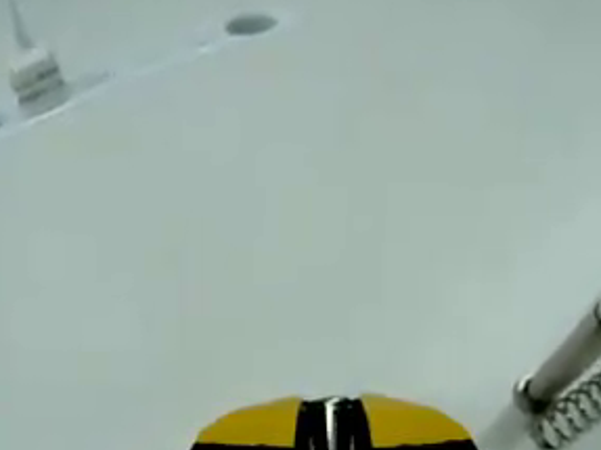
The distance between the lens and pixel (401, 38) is 0.310 m.
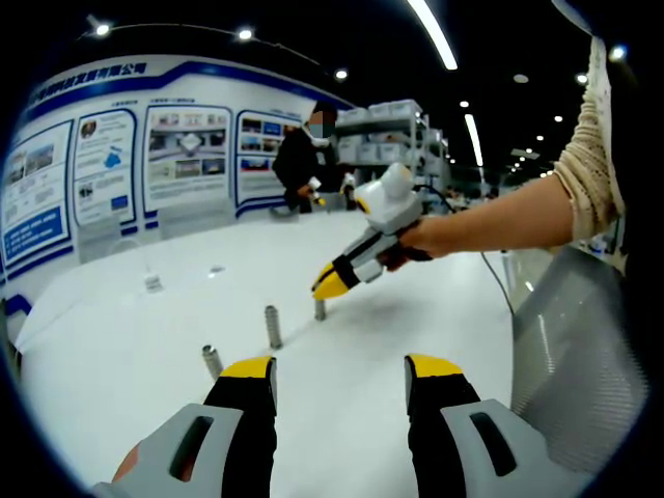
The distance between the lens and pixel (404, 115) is 2.064 m.
